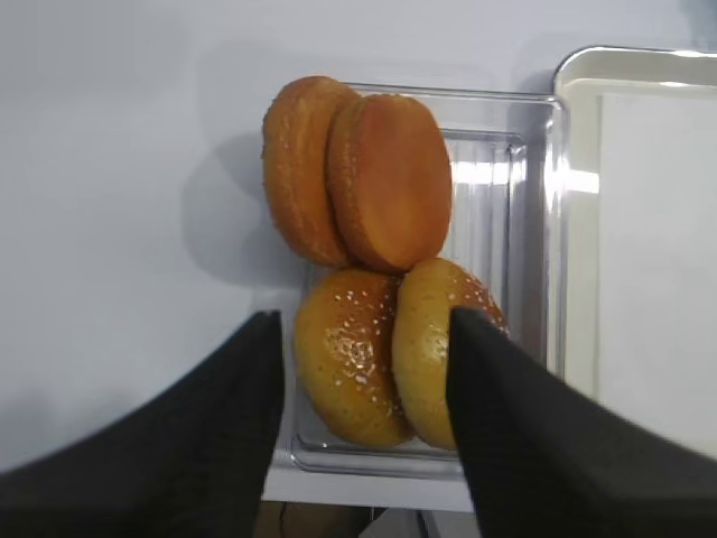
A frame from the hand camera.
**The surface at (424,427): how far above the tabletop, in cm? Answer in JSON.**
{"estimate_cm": 7.1}

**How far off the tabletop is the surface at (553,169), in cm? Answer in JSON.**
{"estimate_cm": 3.3}

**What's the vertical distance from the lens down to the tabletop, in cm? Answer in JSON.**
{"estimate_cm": 33.0}

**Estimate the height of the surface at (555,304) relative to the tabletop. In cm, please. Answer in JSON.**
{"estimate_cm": 3.6}

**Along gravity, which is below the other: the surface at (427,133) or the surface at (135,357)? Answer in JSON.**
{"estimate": "surface at (135,357)"}

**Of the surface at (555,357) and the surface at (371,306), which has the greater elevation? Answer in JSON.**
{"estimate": "surface at (371,306)"}

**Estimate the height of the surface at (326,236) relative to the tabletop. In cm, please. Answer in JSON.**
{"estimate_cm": 7.1}

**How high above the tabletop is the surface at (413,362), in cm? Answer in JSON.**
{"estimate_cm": 7.8}

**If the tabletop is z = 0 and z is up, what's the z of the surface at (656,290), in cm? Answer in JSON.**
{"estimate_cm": 0.0}

